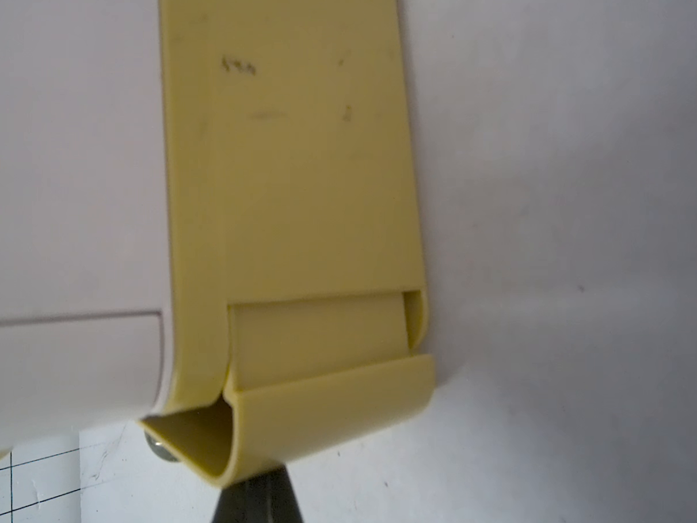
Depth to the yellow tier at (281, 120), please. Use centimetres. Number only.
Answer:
8.1
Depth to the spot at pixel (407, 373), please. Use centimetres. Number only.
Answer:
9.9
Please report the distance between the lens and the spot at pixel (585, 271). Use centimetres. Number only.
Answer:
8.9
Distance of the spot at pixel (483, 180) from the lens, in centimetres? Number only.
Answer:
10.2
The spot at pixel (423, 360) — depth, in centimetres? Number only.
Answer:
10.4
